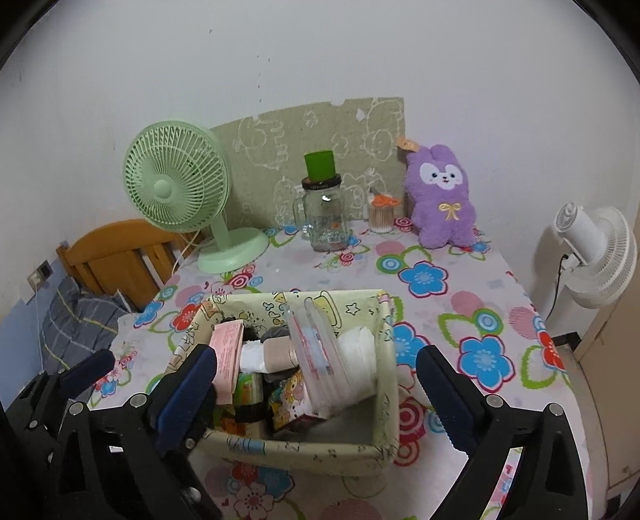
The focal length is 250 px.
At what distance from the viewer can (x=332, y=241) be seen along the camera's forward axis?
47.0 centimetres

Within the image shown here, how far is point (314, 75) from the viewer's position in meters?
0.425

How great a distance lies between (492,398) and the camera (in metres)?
0.062

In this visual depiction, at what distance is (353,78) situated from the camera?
1.381 feet

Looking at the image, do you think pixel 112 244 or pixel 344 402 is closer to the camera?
pixel 344 402

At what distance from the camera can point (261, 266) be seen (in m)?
0.486

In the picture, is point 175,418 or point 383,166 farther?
point 383,166

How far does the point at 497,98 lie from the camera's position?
380 mm

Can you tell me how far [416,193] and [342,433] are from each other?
0.423 metres

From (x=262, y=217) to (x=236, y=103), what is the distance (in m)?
0.298

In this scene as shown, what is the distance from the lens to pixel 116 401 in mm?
241

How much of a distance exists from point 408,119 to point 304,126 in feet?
0.739

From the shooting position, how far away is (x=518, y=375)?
20.4 cm

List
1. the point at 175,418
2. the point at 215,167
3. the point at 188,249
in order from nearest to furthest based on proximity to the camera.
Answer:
1. the point at 175,418
2. the point at 215,167
3. the point at 188,249

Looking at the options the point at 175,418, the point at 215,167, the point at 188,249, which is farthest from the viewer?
the point at 188,249

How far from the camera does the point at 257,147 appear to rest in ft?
1.728

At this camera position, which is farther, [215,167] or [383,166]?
[383,166]

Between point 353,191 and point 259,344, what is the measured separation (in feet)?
1.427

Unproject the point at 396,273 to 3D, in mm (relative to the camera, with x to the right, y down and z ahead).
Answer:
(126, 21, 404)

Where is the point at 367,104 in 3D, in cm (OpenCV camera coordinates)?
(10.1, -32.9, 45.1)

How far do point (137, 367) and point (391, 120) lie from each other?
2.188ft

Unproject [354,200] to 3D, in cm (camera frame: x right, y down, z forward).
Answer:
(8.0, -13.9, 57.7)

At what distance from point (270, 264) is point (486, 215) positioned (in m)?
0.546
